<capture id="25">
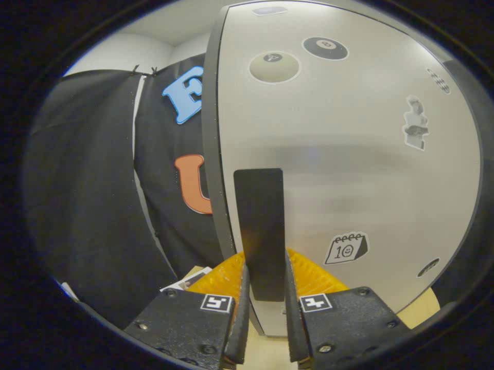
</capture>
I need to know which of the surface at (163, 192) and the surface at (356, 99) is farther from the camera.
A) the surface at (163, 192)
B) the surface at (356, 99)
A
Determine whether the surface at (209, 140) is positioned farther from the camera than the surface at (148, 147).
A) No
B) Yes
A
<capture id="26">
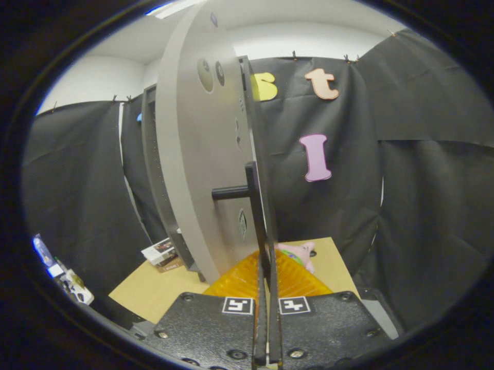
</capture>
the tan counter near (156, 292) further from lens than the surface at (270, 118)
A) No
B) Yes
A
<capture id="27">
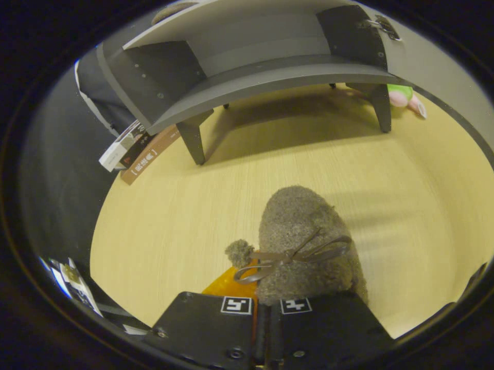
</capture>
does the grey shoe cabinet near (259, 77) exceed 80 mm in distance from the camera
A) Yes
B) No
A
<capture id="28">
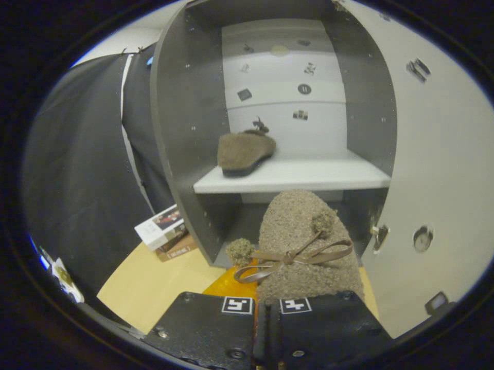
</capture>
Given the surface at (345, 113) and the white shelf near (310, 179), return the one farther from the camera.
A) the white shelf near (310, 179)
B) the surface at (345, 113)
B
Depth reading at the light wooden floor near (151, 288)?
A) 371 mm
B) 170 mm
A
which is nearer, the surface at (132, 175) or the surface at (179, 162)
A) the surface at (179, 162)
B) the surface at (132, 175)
A
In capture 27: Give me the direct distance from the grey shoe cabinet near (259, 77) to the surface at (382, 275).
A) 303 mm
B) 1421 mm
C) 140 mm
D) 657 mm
A
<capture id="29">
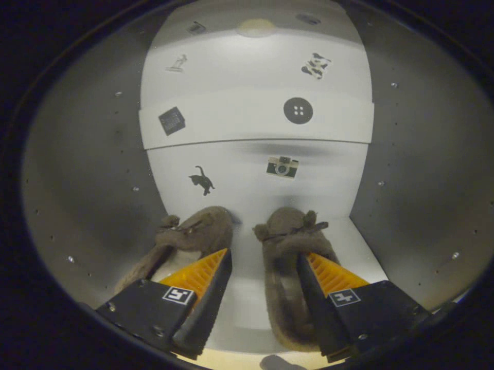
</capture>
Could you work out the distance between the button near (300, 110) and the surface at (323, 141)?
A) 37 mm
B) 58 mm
B
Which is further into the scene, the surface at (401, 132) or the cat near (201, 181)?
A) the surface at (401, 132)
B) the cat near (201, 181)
B
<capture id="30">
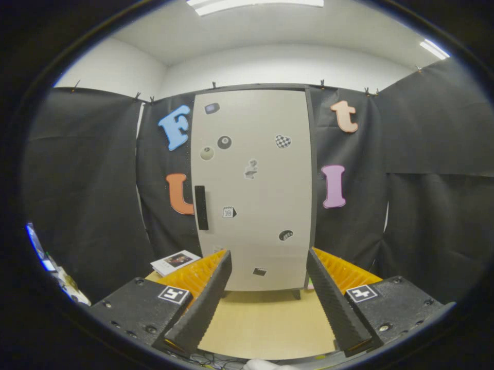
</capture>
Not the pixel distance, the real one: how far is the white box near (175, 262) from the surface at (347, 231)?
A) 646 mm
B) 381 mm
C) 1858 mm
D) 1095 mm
D
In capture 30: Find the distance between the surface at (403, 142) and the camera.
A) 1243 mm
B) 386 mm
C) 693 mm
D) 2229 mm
C
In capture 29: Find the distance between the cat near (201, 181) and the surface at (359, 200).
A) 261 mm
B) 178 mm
A
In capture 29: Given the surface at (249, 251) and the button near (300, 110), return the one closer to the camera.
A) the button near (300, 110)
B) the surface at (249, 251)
A
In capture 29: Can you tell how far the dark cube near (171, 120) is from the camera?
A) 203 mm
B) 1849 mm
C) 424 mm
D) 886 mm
A
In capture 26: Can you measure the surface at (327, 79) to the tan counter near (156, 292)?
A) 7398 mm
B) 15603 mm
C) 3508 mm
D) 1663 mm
D
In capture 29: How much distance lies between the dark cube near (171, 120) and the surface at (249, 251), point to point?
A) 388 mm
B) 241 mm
B
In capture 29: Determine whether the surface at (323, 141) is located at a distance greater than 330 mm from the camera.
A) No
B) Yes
A
